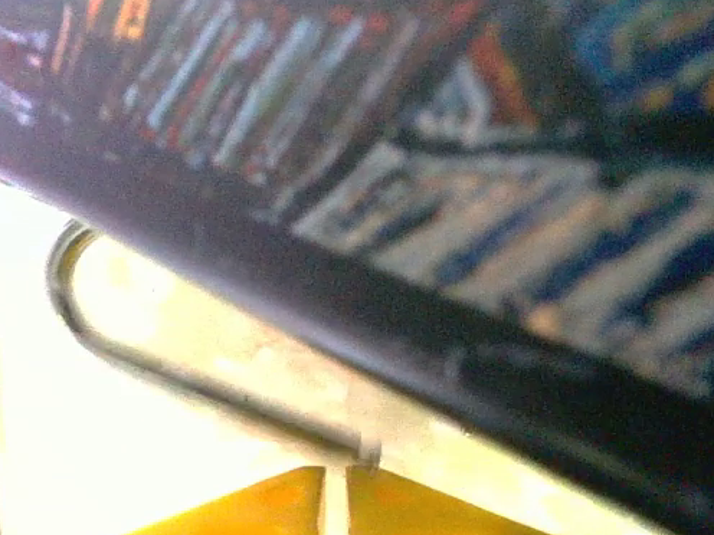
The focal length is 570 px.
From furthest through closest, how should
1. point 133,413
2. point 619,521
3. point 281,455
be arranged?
point 133,413, point 281,455, point 619,521

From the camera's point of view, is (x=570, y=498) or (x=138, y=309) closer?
(x=570, y=498)

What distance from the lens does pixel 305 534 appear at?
0.07 metres

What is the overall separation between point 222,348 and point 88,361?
0.199 feet

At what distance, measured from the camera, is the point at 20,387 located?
0.20m

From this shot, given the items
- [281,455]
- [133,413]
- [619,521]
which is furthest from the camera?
[133,413]

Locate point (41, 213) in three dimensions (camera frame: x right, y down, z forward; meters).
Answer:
(-0.114, -0.020, 0.198)

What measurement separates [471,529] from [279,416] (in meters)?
0.07

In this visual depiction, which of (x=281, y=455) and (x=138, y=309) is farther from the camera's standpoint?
(x=138, y=309)

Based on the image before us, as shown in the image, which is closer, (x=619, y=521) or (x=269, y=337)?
(x=619, y=521)

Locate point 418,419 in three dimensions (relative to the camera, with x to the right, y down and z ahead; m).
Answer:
(0.012, 0.030, 0.113)

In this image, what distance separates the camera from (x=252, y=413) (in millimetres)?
137

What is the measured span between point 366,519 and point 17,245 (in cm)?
19.1

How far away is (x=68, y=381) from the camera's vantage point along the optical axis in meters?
0.18

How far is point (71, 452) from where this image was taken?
0.581 feet

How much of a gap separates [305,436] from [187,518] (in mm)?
60

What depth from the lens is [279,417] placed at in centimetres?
13.3

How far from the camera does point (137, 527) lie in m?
0.16

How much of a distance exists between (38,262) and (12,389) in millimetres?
49

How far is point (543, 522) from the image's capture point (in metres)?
0.10

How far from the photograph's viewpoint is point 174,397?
0.501ft

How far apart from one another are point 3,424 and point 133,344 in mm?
83

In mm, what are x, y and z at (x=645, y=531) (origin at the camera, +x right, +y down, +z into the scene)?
(46, 42, 91)
